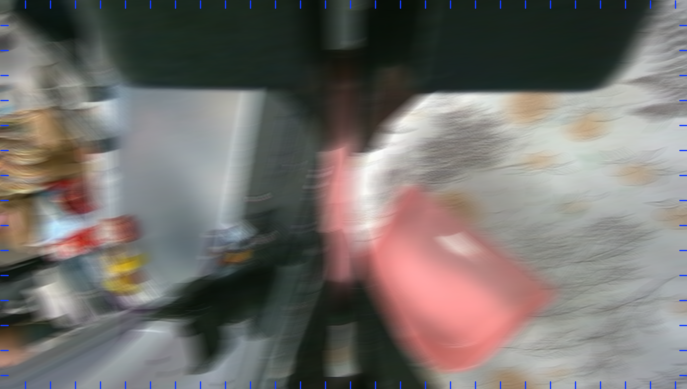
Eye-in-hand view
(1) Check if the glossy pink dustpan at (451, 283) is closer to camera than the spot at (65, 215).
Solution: yes
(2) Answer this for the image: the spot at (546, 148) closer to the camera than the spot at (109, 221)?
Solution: yes
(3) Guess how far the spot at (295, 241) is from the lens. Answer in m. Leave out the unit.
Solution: 0.436
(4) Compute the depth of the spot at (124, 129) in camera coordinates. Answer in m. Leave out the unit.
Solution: 0.644
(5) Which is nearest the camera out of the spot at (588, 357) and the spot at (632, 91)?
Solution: spot at (632, 91)
